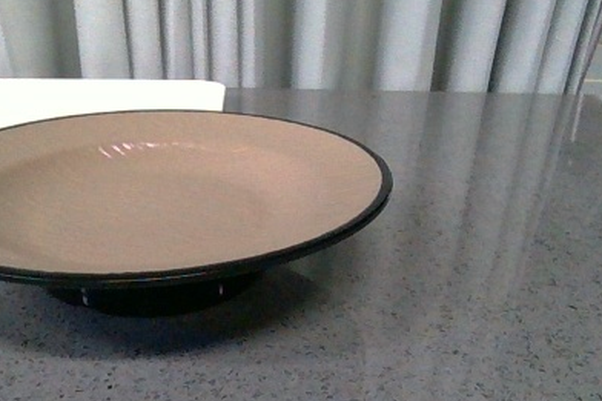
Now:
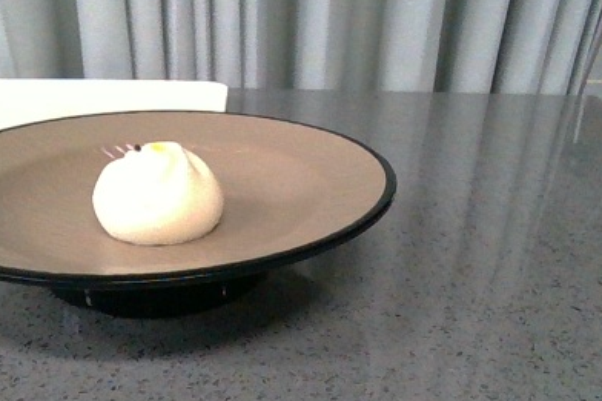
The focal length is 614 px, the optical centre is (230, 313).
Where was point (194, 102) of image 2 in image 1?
[191, 101]
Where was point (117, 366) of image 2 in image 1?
[113, 365]
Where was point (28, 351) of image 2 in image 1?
[24, 350]
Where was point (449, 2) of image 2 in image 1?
[446, 1]
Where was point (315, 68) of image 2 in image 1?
[313, 67]
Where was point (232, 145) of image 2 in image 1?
[229, 144]
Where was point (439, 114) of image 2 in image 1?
[437, 113]
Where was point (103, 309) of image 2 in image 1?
[100, 308]
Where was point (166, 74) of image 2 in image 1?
[164, 73]
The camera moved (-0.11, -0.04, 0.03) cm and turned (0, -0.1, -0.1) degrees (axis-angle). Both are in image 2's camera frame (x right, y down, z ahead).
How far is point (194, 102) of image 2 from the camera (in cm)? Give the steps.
Match in image 1: (191, 101)
Lens distortion: small
Without the rotation = (191, 101) rotated by (0, 0.1, 0.1) degrees = (192, 101)
Disparity in x = 192 - 194 = -2 px, too small to triangulate
Depth ≈ 60.7 cm
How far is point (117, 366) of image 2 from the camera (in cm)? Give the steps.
Match in image 1: (113, 365)
Lens distortion: small
Without the rotation = (113, 365) rotated by (0, 0.1, 0.1) degrees = (114, 365)
Disparity in x = 114 - 117 = -3 px, too small to triangulate
Depth ≈ 23.5 cm
